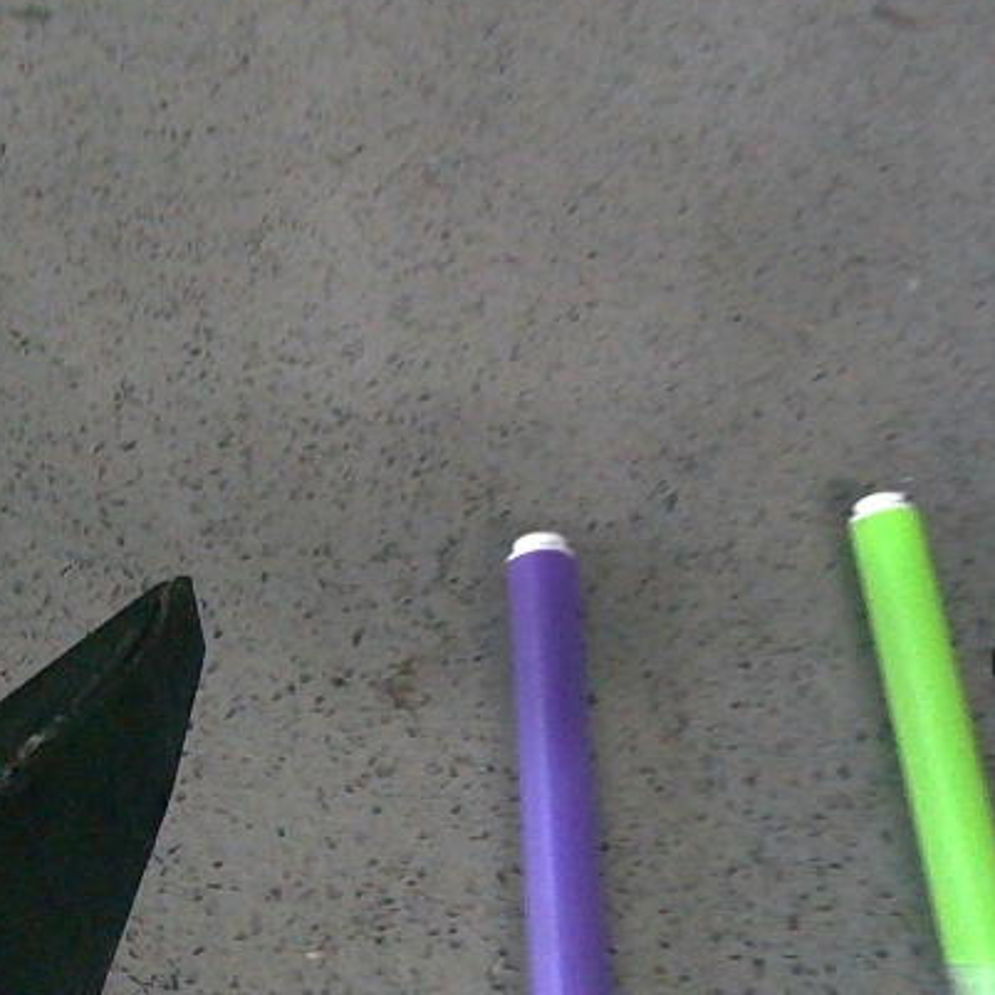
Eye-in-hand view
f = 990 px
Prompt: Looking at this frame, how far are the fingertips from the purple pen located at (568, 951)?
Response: 114 mm

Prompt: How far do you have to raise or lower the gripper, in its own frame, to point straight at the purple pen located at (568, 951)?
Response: 109 mm down

